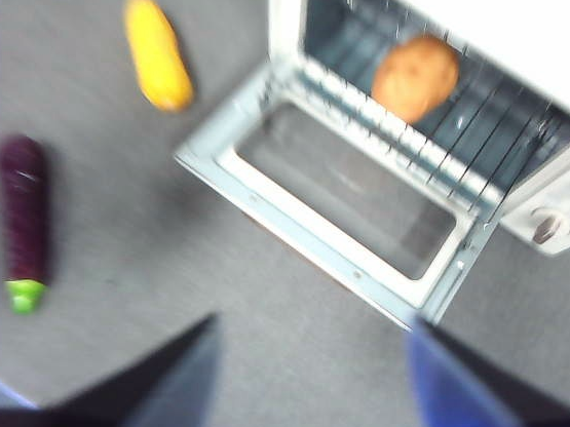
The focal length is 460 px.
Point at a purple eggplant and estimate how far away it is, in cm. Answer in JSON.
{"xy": [24, 220], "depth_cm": 41.9}
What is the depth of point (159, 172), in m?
0.487
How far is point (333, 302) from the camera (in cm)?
46.9
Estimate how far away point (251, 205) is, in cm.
43.6
